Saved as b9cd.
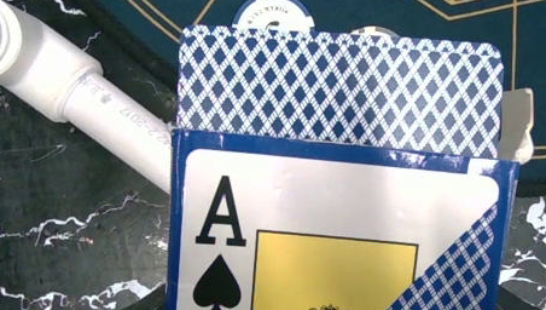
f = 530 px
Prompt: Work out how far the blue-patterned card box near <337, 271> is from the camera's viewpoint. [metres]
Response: ~0.099 metres.

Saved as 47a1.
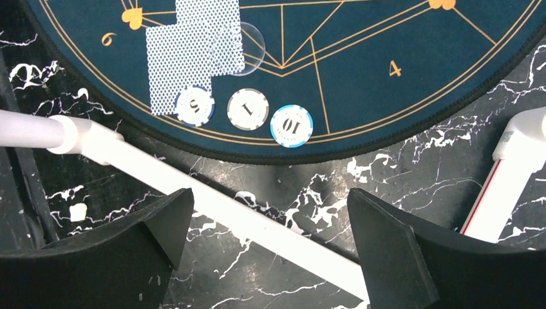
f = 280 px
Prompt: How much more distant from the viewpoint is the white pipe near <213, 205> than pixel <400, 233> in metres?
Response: ~0.163 metres.

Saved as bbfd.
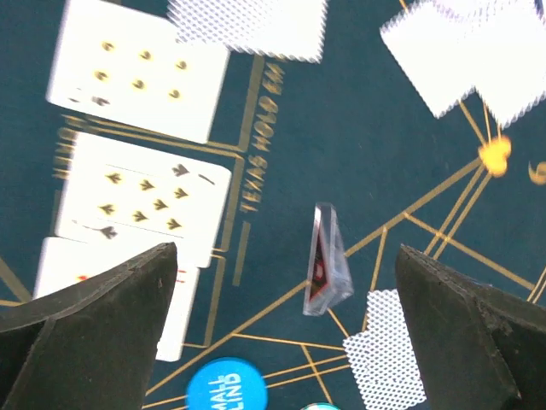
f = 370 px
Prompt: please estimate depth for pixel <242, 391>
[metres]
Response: ~0.233 metres.

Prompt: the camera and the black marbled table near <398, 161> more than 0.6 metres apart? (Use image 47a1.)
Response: No.

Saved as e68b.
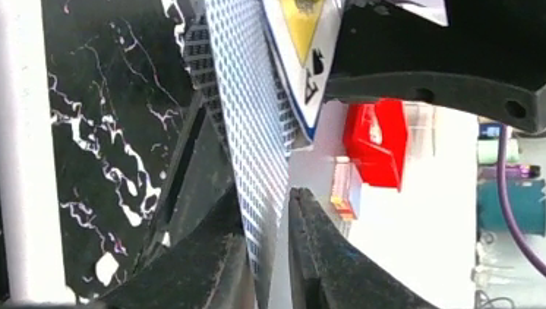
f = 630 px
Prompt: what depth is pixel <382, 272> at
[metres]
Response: ~0.092 metres.

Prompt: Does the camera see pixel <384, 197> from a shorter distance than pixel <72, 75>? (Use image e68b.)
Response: No.

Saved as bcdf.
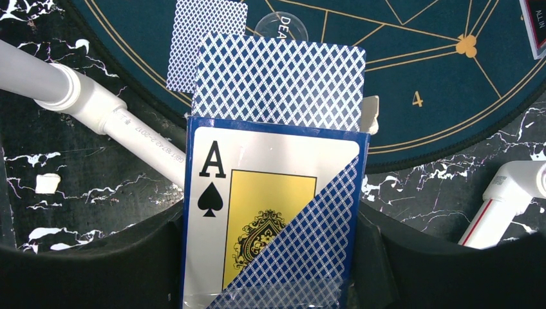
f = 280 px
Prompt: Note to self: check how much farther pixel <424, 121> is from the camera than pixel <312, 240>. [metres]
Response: ~0.171 metres.

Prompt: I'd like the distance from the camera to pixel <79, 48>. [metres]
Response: ~0.243 metres.

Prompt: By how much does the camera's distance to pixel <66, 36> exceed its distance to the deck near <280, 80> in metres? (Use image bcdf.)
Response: ~0.140 metres.

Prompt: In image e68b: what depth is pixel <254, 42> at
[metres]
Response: ~0.164 metres.

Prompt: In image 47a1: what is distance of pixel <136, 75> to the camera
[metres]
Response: ~0.278 metres.

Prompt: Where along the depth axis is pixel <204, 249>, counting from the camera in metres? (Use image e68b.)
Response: ~0.100 metres.

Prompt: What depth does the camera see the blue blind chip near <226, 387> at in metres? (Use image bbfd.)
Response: ~0.232 metres.

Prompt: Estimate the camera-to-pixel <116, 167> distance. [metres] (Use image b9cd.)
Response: ~0.269 metres.

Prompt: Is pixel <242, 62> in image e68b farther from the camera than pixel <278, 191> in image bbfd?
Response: No.

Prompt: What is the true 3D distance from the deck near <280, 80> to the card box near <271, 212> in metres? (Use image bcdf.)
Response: ~0.048 metres.

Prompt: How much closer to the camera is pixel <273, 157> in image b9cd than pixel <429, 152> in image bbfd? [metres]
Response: 0.132 metres.

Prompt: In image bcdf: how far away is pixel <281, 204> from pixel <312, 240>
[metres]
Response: ~0.018 metres.

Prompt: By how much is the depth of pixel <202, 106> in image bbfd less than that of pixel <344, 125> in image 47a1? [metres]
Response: 0.039 metres.

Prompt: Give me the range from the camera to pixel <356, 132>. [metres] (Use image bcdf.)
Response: ~0.101 metres.

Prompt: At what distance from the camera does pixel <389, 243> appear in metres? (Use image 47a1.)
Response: ~0.098 metres.

